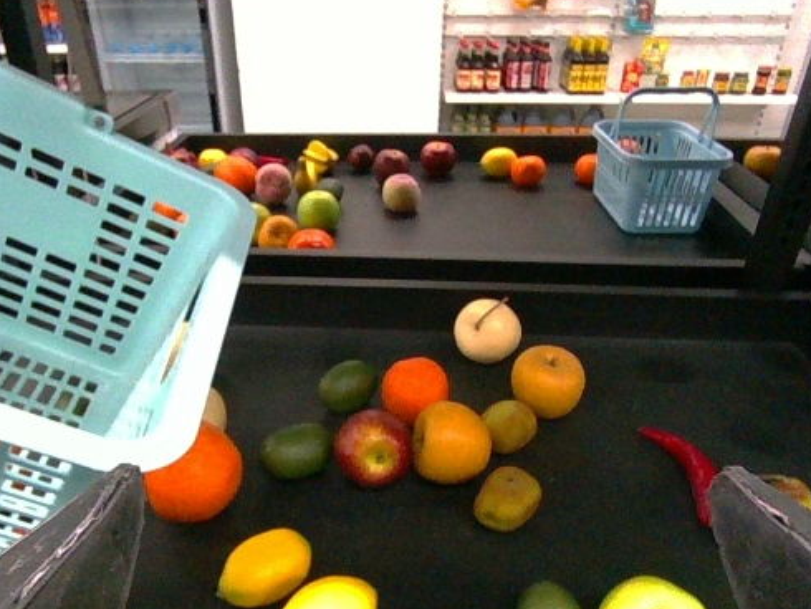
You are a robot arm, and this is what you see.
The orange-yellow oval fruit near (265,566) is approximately six centimetres in width.
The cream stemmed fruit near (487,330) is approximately nine centimetres in width.
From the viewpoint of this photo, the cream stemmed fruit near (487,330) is eighty-eight centimetres away.
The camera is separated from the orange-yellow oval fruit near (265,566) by fifty-six centimetres.
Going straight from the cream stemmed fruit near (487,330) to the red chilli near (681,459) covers twenty-eight centimetres.
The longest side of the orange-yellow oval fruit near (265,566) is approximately nine centimetres.
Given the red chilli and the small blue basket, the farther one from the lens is the small blue basket.
